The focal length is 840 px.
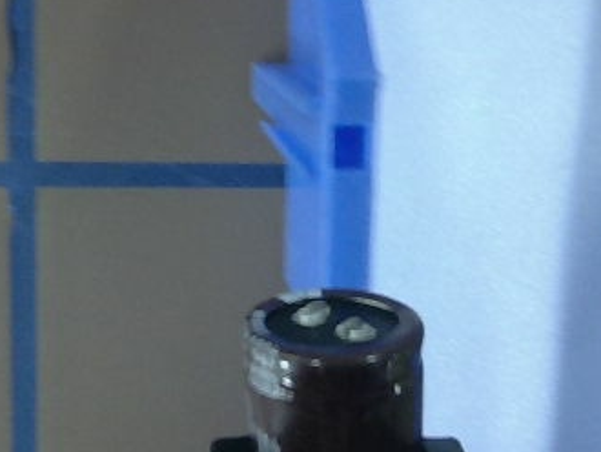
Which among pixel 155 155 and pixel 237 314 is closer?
pixel 155 155

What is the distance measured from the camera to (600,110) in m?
0.32

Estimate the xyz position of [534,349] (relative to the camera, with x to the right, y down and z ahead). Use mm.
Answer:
(93, 49, 341)

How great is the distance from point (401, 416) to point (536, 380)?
22.4cm

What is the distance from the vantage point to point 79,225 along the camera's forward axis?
0.32 m

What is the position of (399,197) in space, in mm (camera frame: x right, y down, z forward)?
(36, -10, 308)

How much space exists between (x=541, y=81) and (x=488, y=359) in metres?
0.11

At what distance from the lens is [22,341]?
1.073 feet

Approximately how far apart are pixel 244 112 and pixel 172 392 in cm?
11.9

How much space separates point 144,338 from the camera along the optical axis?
1.102ft

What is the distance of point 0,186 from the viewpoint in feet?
1.01

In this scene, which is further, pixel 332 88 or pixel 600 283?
pixel 600 283

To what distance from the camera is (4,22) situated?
11.38 inches

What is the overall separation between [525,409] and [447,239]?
0.274 feet

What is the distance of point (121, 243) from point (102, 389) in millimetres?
62

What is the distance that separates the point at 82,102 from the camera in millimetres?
303

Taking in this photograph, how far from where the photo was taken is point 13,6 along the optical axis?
288mm

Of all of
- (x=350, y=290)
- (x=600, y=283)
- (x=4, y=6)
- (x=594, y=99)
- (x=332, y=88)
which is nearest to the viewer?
(x=350, y=290)

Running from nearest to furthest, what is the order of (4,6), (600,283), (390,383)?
(390,383)
(4,6)
(600,283)

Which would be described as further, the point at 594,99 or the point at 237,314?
the point at 237,314

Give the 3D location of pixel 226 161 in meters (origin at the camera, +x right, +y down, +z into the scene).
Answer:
(-0.028, -0.025, 0.319)

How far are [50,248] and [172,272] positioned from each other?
47mm

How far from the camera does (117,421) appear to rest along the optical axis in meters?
0.34
